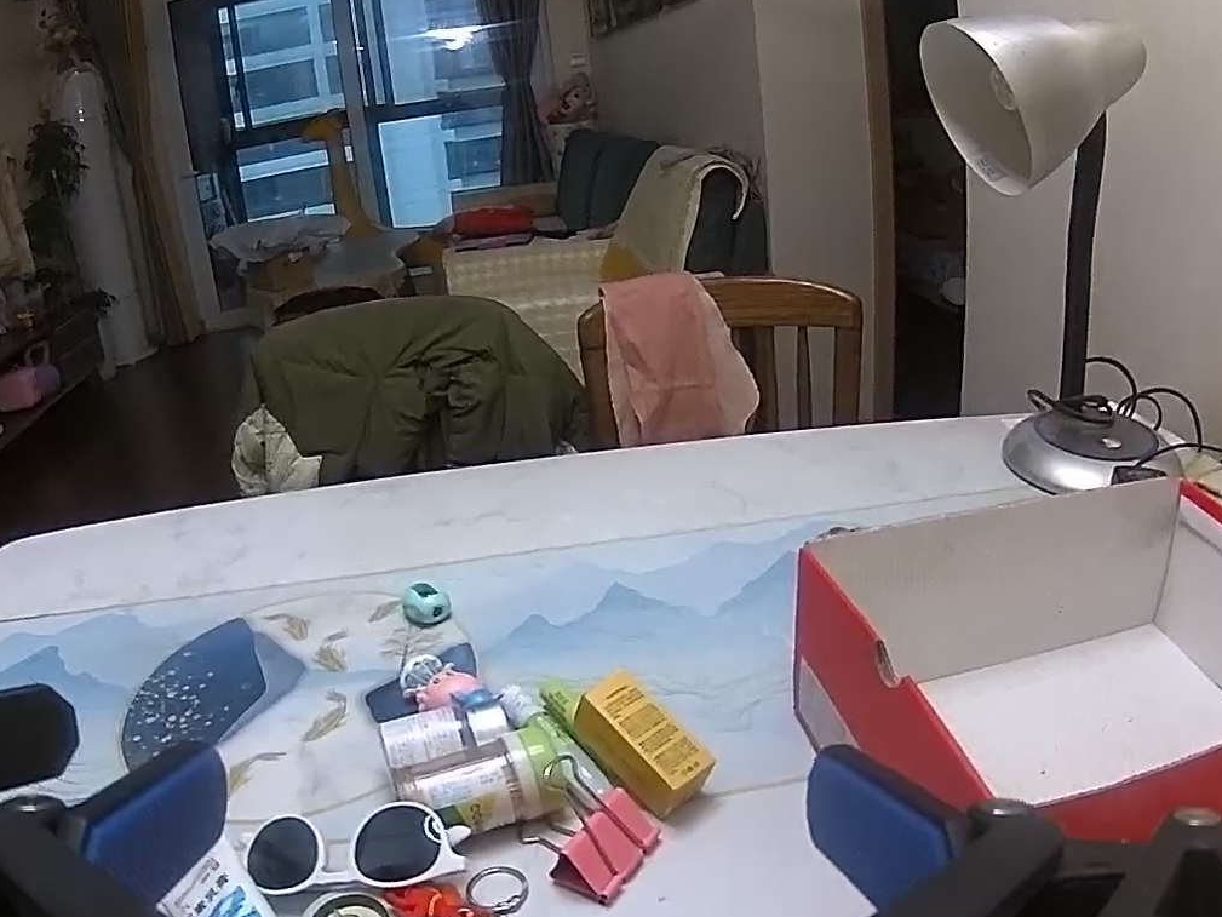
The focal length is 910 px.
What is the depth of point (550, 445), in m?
1.46
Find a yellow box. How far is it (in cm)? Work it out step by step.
Location: (644, 741)
Edges: (587, 690), (690, 794)
Apparent size = √((690 - 587)² + (794 - 690)²) = 146 px
Physical size ≈ 7.5 cm
Depth = focal length · physical size / apparent size = 910 · 7.5 / 146 = 46.7 cm
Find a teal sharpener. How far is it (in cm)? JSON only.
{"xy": [426, 606], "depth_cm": 62.9}
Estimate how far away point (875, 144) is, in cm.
208.9
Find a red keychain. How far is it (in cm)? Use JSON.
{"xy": [452, 909], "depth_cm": 38.5}
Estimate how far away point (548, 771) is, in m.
0.43
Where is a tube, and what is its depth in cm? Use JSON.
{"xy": [227, 909], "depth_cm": 37.9}
